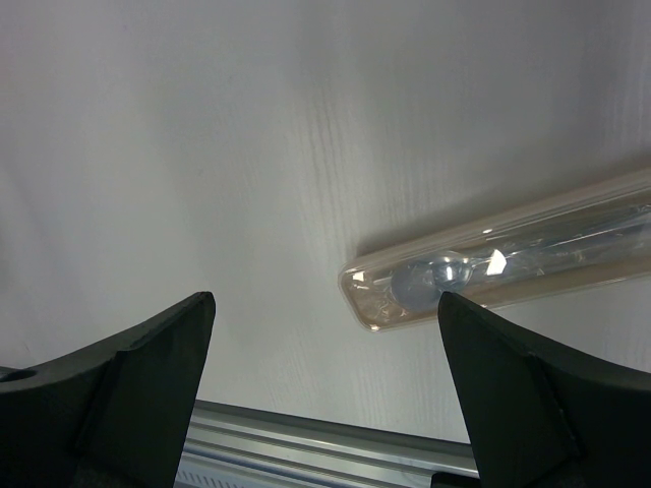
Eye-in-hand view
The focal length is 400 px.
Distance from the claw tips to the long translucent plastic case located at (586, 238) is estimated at 14.5 centimeters.
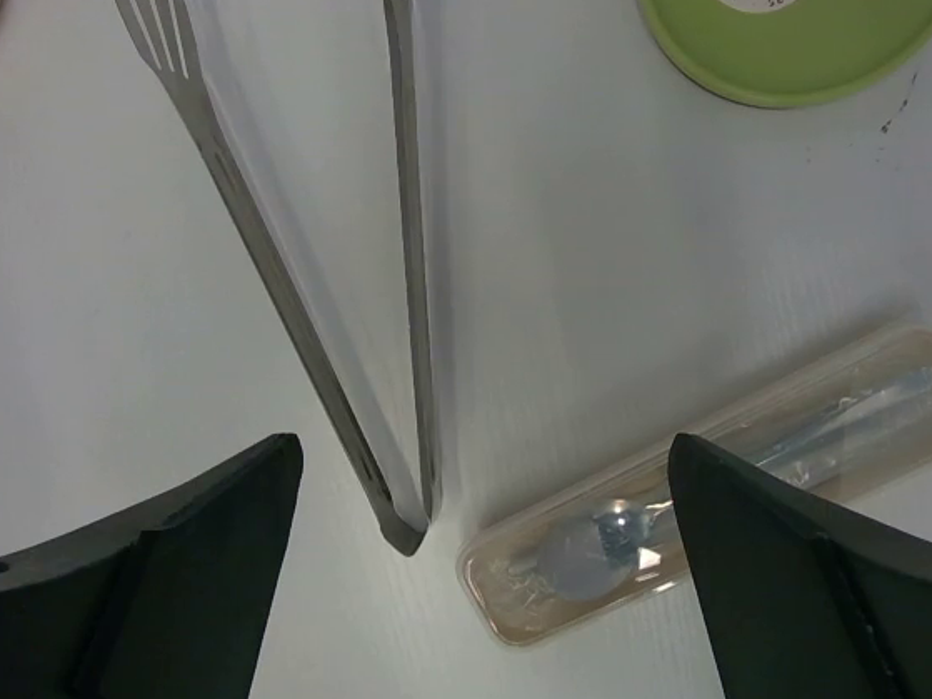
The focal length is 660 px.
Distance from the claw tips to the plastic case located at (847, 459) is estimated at 17.0 centimeters.
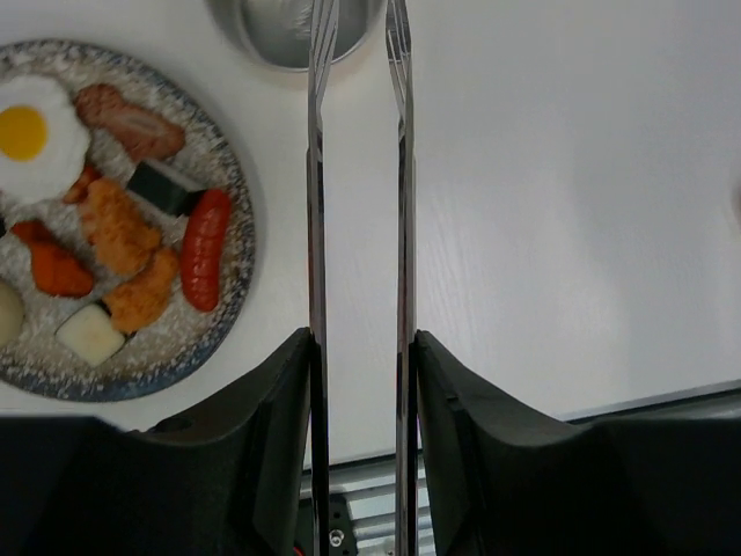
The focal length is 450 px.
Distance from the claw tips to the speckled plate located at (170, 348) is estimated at 27.5 centimeters.
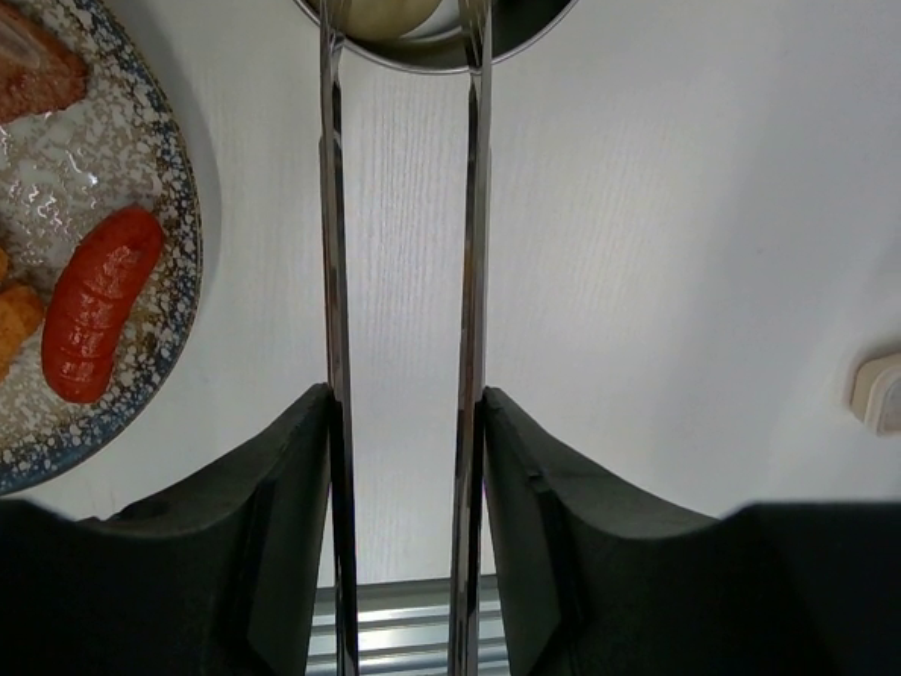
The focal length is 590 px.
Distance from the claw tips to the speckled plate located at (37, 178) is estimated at 18.8 centimeters.
